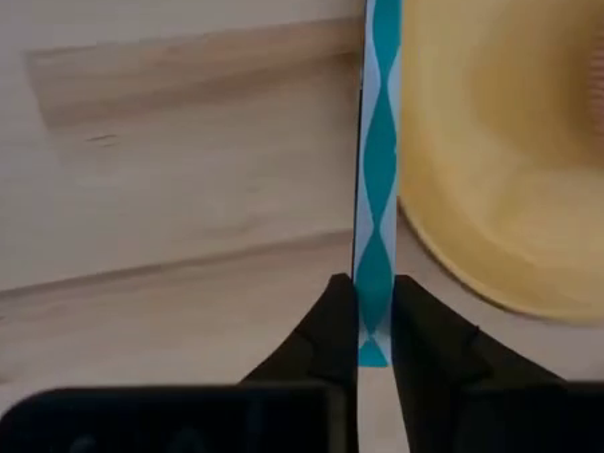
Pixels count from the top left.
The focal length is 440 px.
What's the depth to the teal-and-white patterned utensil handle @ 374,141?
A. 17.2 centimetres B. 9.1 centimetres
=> B
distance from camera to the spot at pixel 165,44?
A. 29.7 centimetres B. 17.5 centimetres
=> B
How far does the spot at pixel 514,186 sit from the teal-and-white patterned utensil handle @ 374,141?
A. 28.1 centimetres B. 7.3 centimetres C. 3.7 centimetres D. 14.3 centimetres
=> D
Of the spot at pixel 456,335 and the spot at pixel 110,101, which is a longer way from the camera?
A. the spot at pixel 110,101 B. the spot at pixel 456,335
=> A
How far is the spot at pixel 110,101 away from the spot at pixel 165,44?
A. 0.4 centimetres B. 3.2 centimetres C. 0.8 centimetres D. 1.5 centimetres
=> B
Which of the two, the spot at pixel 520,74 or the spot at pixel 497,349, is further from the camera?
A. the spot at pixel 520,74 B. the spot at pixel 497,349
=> A
